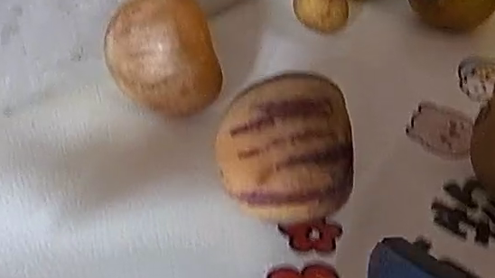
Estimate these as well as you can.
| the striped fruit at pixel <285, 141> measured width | 4.2 centimetres |
